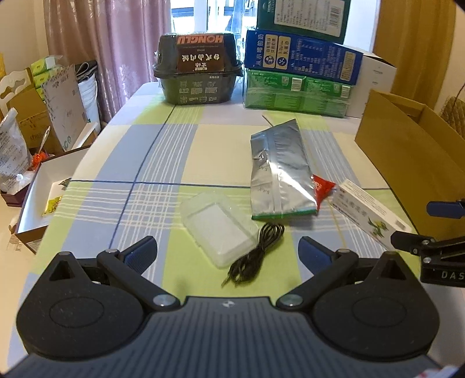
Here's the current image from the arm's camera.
<question>With the camera at the origin and axes x right, y down, z forward, what are the coordinates of the red snack packet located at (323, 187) in m?</question>
<answer>(0.134, 0.002, 0.287)</answer>
<question>Give three numbers, x, y, z, in m: the position of the silver foil pouch relative to the camera, with axes x right, y down, z forward.</question>
<answer>(0.065, -0.005, 0.263)</answer>
